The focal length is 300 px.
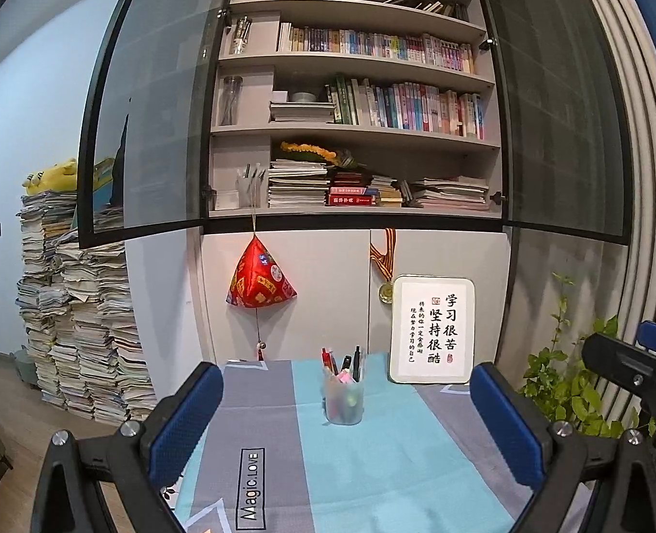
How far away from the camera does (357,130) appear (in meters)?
0.87

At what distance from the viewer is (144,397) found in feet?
3.08

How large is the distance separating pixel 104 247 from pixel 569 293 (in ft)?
5.12

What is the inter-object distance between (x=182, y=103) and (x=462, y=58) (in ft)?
3.57

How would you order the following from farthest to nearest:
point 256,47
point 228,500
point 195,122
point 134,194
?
point 256,47 → point 195,122 → point 134,194 → point 228,500

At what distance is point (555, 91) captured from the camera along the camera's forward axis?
1.975 feet

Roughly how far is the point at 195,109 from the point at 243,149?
0.715 ft

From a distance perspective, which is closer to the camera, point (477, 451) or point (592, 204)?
point (477, 451)

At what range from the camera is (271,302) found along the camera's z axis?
0.82m

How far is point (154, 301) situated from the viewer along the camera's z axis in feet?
2.62

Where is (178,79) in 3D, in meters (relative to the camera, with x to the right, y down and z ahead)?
(-0.412, -0.506, 0.609)

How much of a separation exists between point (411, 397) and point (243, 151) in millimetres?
857

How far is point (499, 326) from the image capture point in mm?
995

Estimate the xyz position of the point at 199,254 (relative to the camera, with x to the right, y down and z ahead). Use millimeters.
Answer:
(-394, -40, 849)

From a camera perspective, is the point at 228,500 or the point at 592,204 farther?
the point at 592,204

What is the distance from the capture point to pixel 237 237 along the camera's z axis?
85.2 centimetres

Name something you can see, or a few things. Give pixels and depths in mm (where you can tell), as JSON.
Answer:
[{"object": "pens", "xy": [345, 363], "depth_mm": 512}, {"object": "clear cup", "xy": [344, 402]}, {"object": "framed sign", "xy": [432, 329], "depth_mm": 611}, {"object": "cloth", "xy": [372, 476], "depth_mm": 347}]

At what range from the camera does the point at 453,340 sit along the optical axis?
0.59 meters
